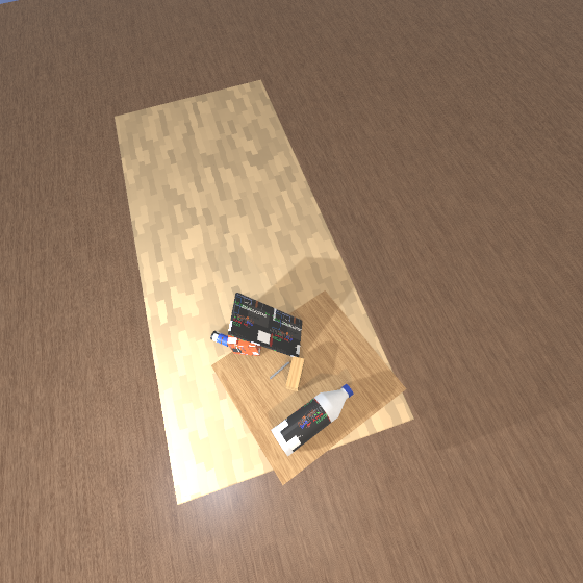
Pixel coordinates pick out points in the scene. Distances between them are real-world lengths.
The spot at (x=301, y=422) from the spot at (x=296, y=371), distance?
12.3 centimeters
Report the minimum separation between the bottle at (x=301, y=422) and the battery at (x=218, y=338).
24.2 centimeters
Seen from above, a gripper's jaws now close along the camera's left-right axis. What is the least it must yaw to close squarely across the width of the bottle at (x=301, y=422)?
59°
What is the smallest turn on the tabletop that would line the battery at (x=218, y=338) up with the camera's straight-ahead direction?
62°
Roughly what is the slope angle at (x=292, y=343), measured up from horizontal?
45°
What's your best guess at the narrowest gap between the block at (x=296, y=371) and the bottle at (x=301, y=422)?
3.9 centimeters
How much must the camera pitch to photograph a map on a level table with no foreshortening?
25°
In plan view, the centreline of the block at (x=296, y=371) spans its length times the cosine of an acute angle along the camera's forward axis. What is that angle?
18°
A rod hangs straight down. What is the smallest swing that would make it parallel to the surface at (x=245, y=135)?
90°
